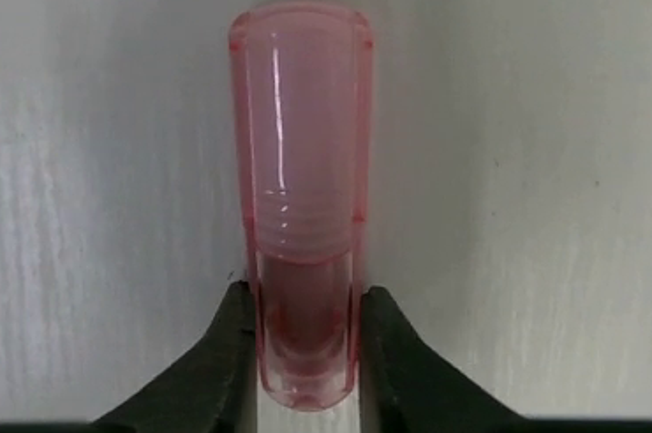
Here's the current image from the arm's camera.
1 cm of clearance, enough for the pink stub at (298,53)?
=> No.
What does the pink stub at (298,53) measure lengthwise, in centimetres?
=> 8.4 cm.
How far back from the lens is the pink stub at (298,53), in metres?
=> 0.124 m.
